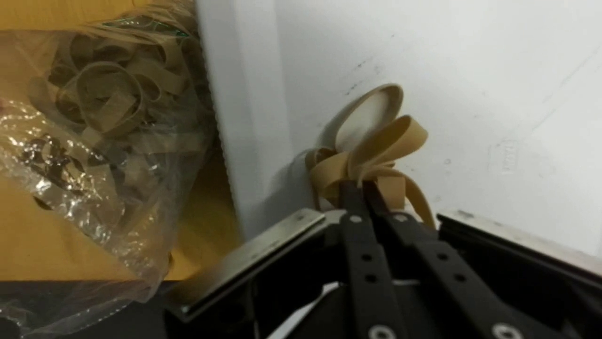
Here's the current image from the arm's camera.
the spot at 458,275 → the spot at 320,117 length (inches) = 5.2
range the spot at 225,35 to the spot at 511,165 (inches) = 7.1
distance the spot at 253,69 to the spot at 269,53 (inches) = 0.5
d_depth(the spot at 511,165, the spot at 458,275) (inches) = 4.6
